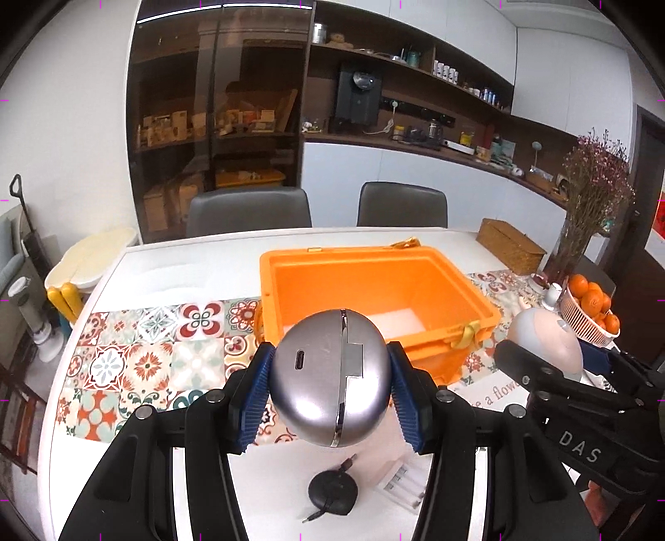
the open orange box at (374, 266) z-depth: 0.398 m
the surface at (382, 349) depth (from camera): 0.102 m
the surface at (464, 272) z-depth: 0.658 m
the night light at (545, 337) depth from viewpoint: 0.111 m
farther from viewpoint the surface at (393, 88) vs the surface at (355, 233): The surface at (393, 88)
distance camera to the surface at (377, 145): 1.105 m
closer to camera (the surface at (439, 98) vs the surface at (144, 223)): The surface at (144, 223)
